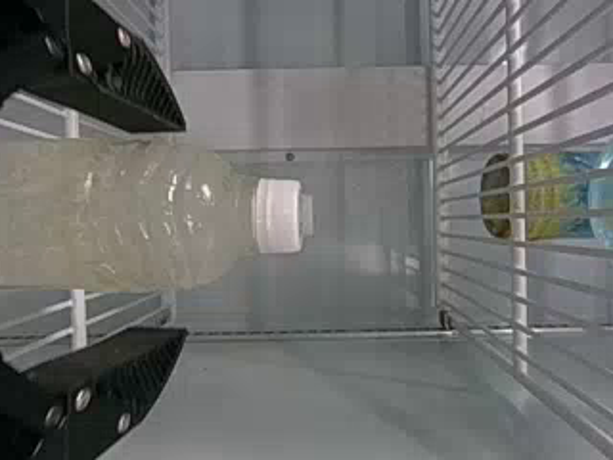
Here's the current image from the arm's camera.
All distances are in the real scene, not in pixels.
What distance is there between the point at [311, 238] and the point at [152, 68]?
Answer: 306 millimetres
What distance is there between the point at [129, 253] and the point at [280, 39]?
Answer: 368 millimetres
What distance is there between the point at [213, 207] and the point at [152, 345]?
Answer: 57 millimetres
